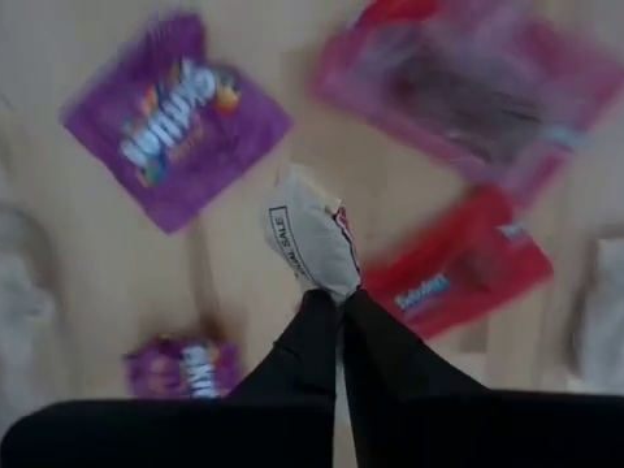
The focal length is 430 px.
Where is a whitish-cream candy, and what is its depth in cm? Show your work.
Location: (312, 243)
Edges: (284, 258), (344, 210)
Size in the image = sqrt((344 - 284)^2 + (258 - 210)^2) = 77 px
True size: about 1.9 cm
Distance from the camera = focal length * true size / size in the image = 430 * 1.9 / 77 = 10.6 cm
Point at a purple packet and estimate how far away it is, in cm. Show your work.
Location: (177, 118)
Edges: (119, 57), (233, 181)
Size in the image = sqrt((233 - 119)^2 + (181 - 57)^2) = 168 px
True size: about 7.1 cm
Distance from the camera = focal length * true size / size in the image = 430 * 7.1 / 168 = 18.2 cm
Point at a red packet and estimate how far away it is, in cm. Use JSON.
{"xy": [459, 274], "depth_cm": 19.6}
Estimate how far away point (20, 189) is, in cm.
20.5
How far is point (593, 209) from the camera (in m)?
0.19
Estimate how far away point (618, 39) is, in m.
0.16
